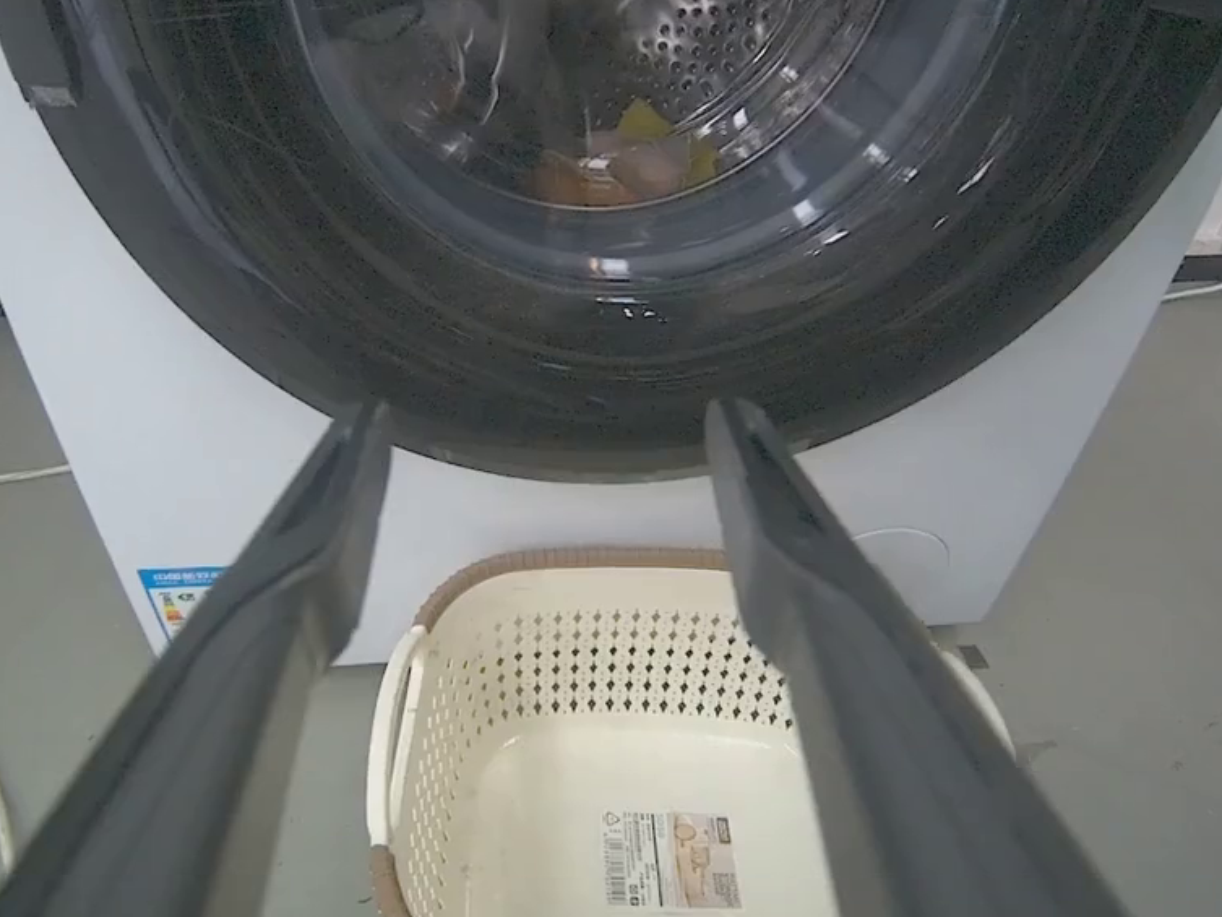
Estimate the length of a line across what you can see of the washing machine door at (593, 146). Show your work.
Physical span ≈ 47.5 cm
Opposite edges: (57, 146), (1198, 146)
Span in pixels = 1198 − 57 = 1141 px
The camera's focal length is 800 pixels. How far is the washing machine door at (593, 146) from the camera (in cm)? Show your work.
Depth = focal length × physical span ÷ span in pixels = 800 × 47.5 ÷ 1141 = 33.3 cm
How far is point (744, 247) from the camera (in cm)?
41.1
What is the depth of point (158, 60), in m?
0.299
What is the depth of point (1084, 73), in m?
0.329
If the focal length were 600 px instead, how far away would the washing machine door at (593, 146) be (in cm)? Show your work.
Depth = focal length × physical span ÷ span in pixels = 600 × 47.5 ÷ 1141 = 25.0 cm
